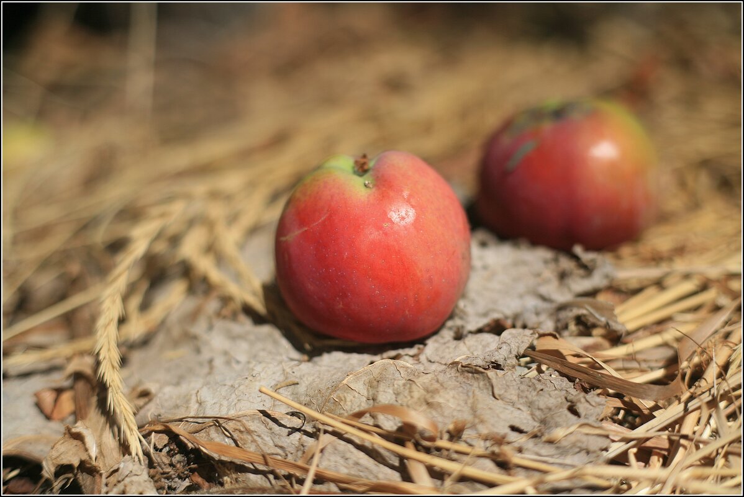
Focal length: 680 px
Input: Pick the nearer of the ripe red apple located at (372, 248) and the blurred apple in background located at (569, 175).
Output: The ripe red apple.
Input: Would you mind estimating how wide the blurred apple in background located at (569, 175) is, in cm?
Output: 7 centimeters.
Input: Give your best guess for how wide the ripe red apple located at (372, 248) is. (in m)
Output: 0.06 meters.
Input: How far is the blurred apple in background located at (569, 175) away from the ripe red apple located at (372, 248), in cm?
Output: 9 centimeters.
